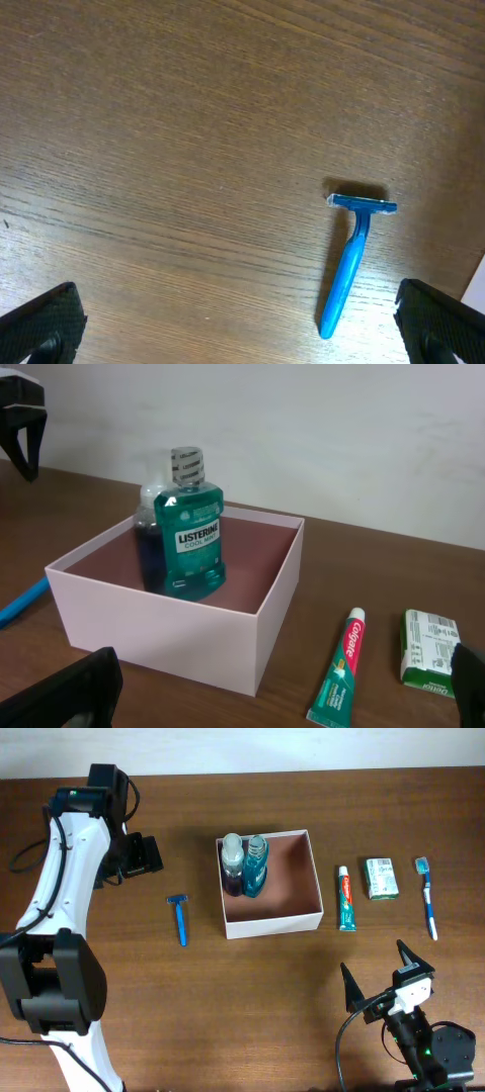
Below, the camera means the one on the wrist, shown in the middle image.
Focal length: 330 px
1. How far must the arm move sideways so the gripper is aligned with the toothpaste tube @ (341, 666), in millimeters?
I'd say 57 millimeters to the right.
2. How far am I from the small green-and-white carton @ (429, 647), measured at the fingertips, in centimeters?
My estimate: 26.5 centimeters.
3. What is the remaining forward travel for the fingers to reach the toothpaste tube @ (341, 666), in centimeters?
15.2 centimeters.
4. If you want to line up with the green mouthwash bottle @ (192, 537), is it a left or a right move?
Left for the green mouthwash bottle @ (192, 537).
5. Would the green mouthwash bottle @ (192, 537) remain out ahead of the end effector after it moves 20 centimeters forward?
Yes.
